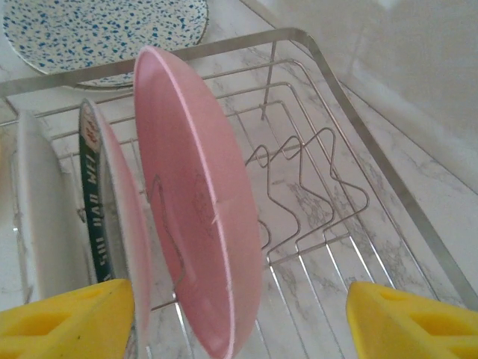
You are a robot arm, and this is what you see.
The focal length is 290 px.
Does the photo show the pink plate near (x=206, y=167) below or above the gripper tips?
Above
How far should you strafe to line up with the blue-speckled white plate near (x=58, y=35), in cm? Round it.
Left: 23cm
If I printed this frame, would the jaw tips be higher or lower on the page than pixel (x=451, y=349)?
Higher
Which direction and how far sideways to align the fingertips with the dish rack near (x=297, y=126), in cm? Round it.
Right: 7cm
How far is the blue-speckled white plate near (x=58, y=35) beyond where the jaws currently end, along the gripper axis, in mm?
339mm
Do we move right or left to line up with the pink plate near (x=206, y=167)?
Left
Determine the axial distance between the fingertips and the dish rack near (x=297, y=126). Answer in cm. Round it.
30cm
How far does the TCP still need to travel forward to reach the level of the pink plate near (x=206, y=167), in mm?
33mm
